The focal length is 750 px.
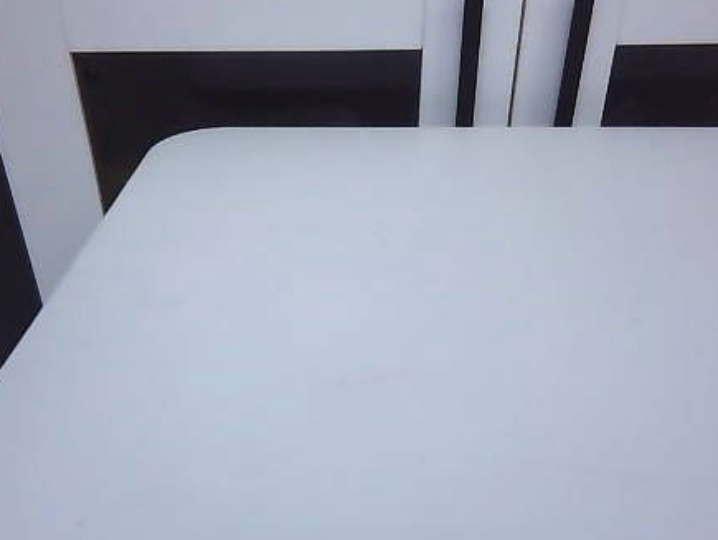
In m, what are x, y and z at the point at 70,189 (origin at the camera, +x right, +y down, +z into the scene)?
(-0.239, -0.067, 0.618)

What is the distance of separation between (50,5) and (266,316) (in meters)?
0.344

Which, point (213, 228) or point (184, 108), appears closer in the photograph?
point (213, 228)

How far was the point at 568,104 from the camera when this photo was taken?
578 millimetres

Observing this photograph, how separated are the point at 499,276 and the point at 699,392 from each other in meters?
0.108

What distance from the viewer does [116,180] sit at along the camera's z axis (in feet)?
2.020

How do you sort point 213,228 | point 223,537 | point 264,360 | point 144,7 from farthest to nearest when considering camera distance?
point 144,7 > point 213,228 > point 264,360 > point 223,537

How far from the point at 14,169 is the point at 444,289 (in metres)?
0.417

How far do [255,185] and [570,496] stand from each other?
11.24 inches

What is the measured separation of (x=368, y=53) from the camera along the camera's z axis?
1.860 feet

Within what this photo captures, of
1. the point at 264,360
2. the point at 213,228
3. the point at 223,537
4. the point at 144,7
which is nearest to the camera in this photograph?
the point at 223,537

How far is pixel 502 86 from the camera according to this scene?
1.905 feet

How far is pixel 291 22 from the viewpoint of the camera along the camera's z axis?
0.553 metres

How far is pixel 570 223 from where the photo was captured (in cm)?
41.8

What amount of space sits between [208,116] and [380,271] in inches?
10.97

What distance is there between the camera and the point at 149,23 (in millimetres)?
551

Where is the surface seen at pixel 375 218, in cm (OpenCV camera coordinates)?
(0.9, -2.9, 42.5)

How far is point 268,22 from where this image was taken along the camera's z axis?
0.553m

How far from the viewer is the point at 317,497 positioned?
0.805 ft

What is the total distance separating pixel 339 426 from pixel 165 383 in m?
0.075

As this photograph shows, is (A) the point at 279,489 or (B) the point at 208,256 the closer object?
(A) the point at 279,489

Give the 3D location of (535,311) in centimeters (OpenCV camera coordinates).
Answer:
(8.0, 1.9, 34.2)

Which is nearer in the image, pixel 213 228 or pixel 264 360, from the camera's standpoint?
pixel 264 360
